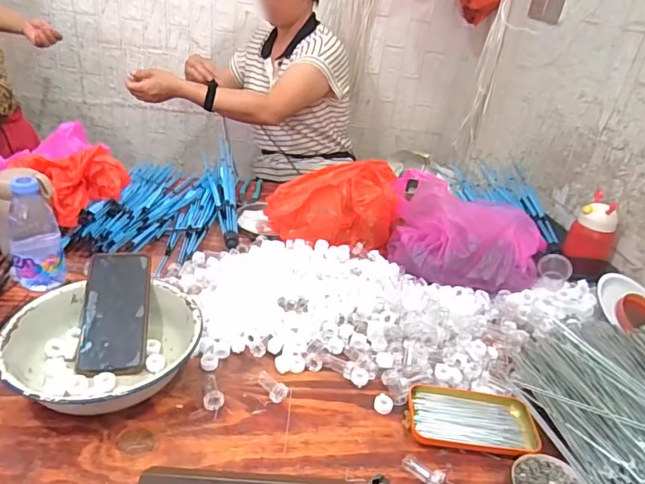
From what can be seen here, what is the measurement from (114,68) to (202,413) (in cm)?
154.5

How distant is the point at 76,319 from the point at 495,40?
4.417 ft

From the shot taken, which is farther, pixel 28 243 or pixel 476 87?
pixel 476 87

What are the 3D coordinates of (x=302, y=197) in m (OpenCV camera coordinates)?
(-0.036, -0.080, 0.863)

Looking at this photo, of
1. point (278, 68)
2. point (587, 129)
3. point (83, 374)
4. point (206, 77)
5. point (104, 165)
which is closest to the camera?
point (83, 374)

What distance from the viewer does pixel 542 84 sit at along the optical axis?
1.208 meters

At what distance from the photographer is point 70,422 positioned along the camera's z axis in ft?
1.679

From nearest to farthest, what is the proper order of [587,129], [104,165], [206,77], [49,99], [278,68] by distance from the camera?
[104,165]
[587,129]
[206,77]
[278,68]
[49,99]

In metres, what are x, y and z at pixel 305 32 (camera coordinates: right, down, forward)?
(-0.048, -0.601, 1.362)

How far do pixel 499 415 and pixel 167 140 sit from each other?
1.589 meters

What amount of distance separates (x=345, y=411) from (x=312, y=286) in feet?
0.675

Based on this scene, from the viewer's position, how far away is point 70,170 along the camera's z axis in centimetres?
82.7

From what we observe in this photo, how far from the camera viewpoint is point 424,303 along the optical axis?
2.302ft

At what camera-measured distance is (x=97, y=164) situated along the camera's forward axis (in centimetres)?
80.9

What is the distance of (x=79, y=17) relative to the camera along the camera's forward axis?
1601mm

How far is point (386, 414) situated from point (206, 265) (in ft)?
1.222

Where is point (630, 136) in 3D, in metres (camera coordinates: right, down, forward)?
(0.585, -0.201, 0.904)

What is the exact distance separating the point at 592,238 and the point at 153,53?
4.978ft

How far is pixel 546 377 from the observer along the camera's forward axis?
61.9 cm

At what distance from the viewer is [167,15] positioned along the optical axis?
162.4 cm

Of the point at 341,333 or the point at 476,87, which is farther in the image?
the point at 476,87

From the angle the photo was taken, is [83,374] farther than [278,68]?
No

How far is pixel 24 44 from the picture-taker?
1609 mm
